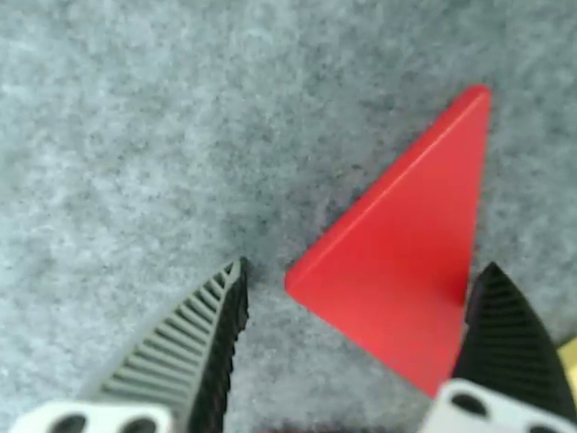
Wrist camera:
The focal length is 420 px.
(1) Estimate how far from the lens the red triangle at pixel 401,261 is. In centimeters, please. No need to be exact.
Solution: 10 centimeters
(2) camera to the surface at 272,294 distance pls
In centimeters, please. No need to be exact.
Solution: 11 centimeters
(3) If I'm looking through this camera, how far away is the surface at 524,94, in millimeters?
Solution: 91 millimeters
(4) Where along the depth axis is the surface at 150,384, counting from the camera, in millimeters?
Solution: 79 millimeters
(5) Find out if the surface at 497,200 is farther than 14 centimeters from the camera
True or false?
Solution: false
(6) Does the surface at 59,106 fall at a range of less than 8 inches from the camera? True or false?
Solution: true
